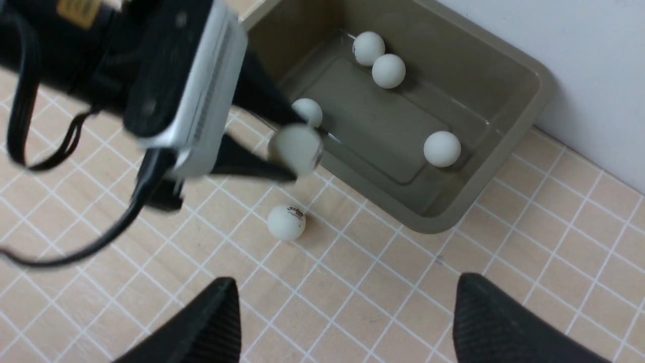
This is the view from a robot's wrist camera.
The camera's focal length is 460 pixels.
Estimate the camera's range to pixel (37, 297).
Estimated at 18.6 inches.

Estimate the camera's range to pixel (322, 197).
Estimated at 20.2 inches.

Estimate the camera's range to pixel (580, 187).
Estimated at 20.5 inches.

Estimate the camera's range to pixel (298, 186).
Estimated at 20.4 inches.

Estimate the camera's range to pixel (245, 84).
Estimated at 11.5 inches.

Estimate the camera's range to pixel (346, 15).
Estimated at 23.0 inches.

